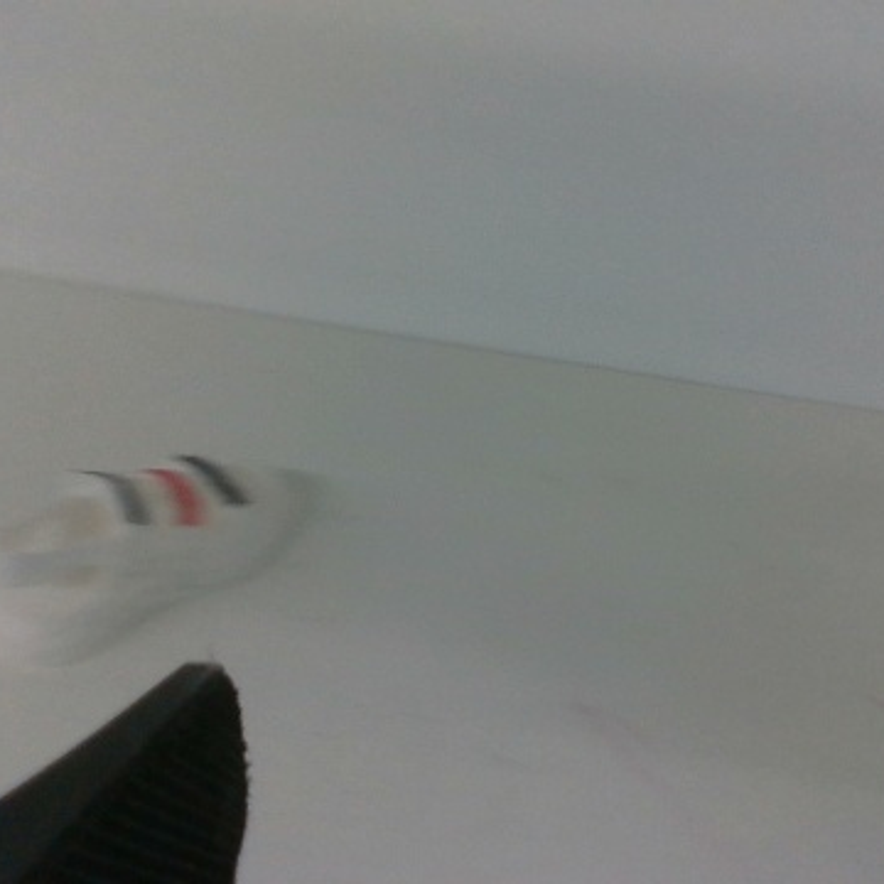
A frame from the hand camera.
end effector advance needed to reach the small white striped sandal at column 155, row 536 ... 318 mm
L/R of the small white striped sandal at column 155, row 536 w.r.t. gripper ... Left
